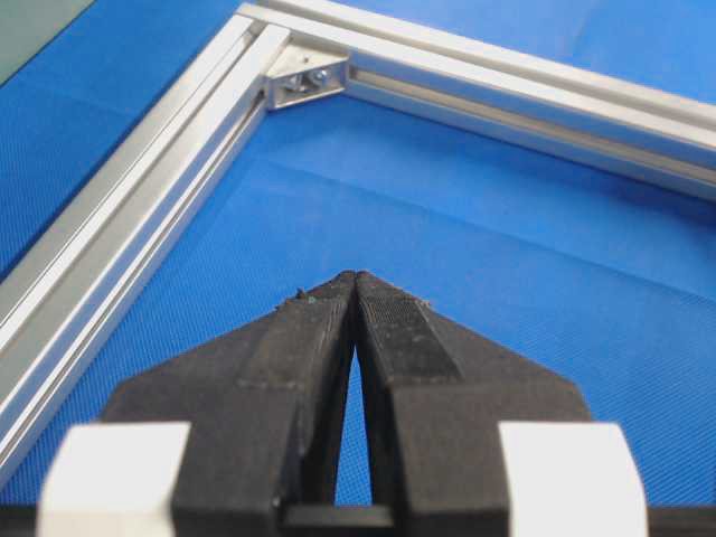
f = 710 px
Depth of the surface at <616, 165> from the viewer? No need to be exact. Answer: 31 cm
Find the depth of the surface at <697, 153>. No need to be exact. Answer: 29 cm
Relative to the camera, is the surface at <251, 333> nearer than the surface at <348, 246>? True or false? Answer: True
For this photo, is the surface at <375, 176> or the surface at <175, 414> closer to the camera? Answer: The surface at <175, 414>
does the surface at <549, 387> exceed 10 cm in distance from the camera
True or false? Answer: False
